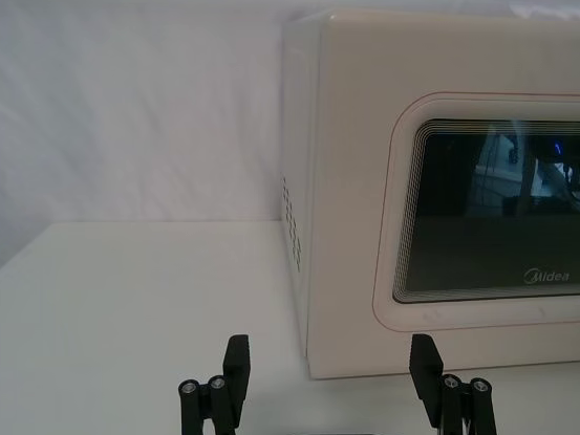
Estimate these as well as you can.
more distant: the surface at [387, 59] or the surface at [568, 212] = the surface at [568, 212]
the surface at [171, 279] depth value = 0.450 m
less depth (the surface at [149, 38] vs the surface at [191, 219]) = the surface at [149, 38]
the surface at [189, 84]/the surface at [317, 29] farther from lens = the surface at [189, 84]
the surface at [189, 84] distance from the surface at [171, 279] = 0.233 m
